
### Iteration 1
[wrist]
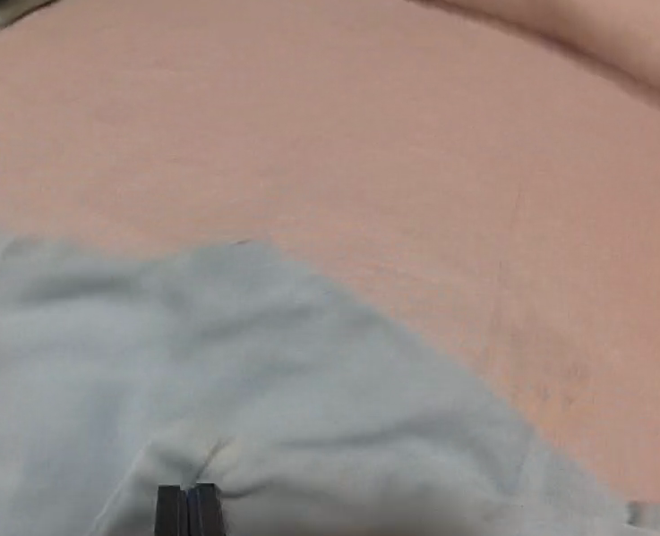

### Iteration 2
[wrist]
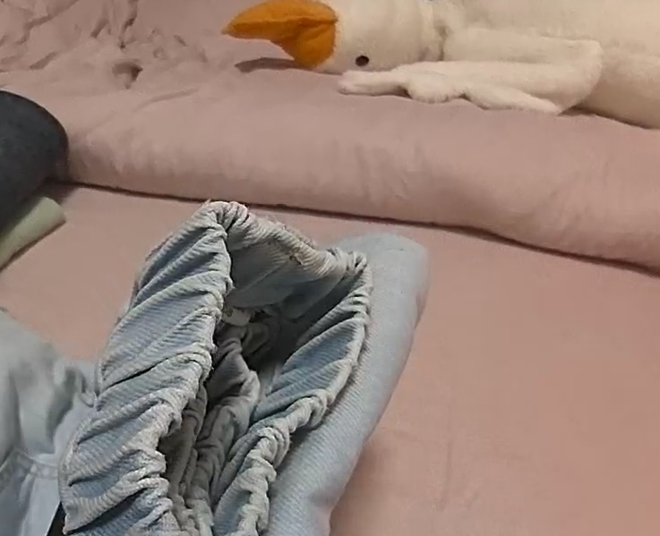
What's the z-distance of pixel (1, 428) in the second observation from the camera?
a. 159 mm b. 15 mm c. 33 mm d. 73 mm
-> a
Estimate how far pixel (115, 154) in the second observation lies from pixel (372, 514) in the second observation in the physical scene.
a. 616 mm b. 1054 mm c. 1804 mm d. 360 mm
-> d
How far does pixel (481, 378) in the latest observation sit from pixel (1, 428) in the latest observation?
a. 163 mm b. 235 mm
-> b
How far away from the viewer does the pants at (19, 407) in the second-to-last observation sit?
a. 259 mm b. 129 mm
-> b
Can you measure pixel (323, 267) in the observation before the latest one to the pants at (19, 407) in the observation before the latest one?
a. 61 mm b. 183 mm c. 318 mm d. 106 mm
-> d
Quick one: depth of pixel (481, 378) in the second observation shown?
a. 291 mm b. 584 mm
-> a
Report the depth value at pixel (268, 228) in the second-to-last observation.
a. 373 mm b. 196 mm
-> b
